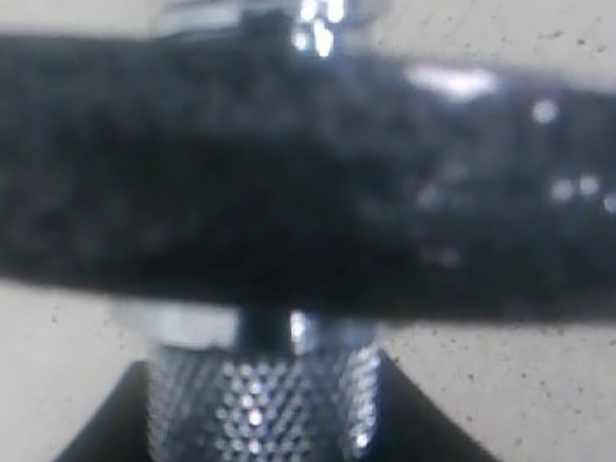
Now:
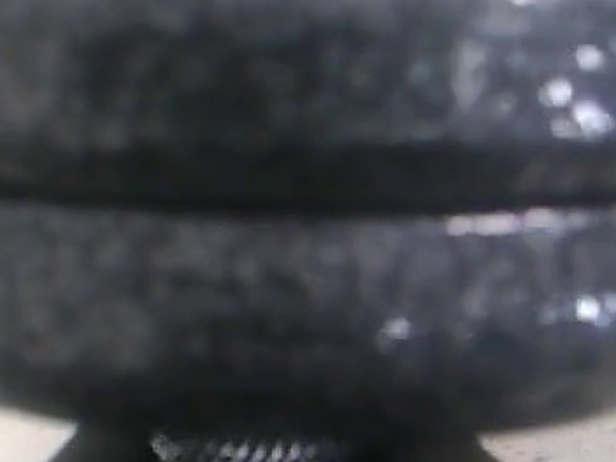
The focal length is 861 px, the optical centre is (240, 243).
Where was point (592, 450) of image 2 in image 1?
out of view
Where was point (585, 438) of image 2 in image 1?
out of view
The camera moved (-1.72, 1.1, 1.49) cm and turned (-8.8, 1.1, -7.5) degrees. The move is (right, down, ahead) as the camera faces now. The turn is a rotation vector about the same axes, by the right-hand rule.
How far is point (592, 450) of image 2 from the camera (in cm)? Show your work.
Same point in image 1: out of view, so can't triangulate
Estimated depth ≈ 16.5 cm
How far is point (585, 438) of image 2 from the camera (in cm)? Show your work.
Same point in image 1: out of view, so can't triangulate
Estimated depth ≈ 16.5 cm
